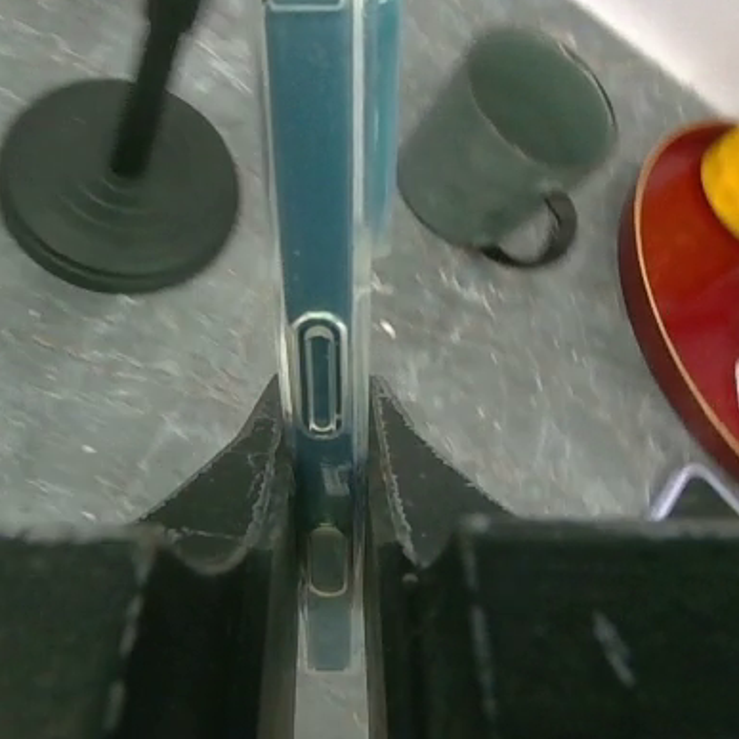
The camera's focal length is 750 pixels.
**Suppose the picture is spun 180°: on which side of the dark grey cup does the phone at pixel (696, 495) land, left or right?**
left

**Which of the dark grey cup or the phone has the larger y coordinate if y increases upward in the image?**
the dark grey cup

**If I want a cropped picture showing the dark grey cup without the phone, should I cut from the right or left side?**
right

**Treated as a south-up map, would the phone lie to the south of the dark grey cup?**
no

